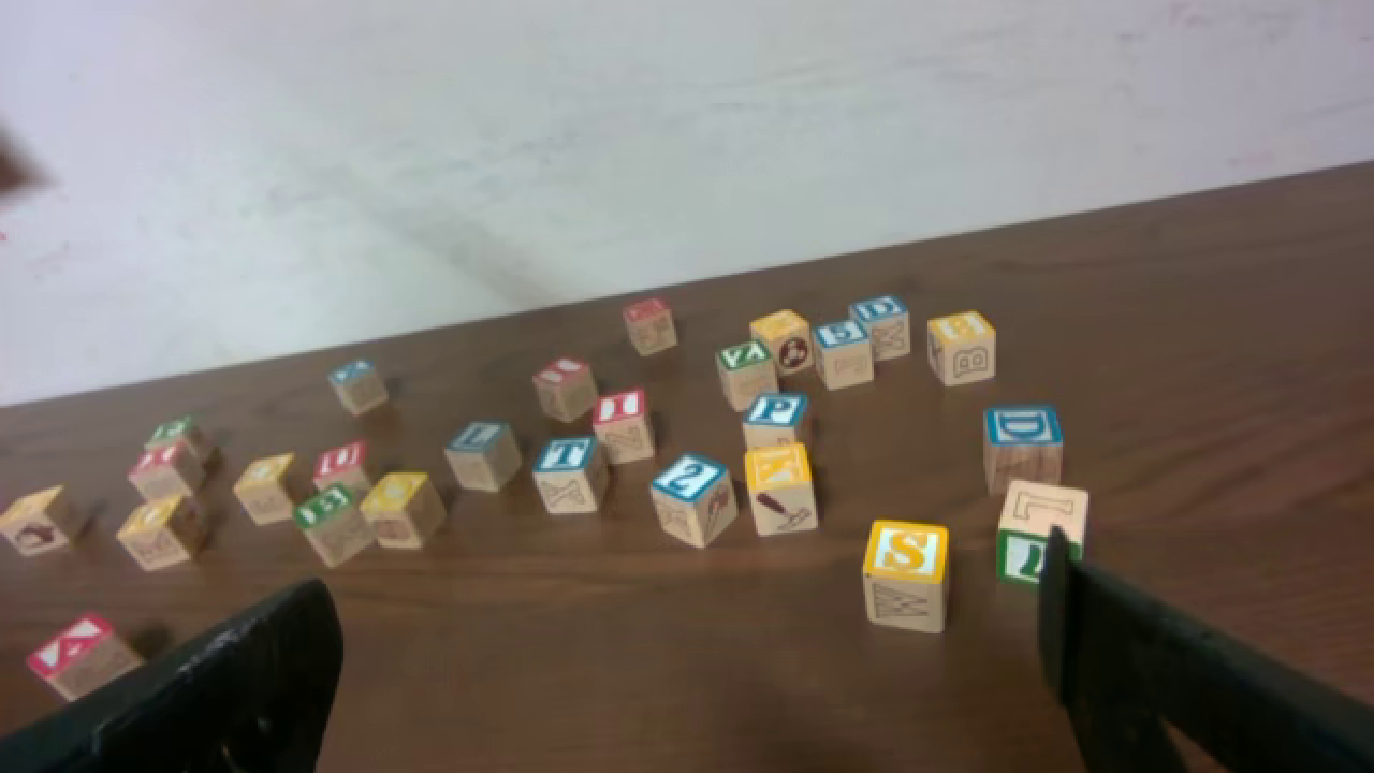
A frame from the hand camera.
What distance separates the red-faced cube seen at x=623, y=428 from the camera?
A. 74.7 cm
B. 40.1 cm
B. 40.1 cm
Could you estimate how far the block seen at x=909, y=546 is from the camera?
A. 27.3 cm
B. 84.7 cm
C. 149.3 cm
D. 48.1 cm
A. 27.3 cm
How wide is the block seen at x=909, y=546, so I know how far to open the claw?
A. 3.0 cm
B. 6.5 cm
A. 3.0 cm
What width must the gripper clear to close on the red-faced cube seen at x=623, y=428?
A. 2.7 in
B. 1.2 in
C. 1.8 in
B. 1.2 in
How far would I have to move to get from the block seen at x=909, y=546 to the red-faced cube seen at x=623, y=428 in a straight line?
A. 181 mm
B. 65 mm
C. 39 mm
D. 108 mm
A. 181 mm
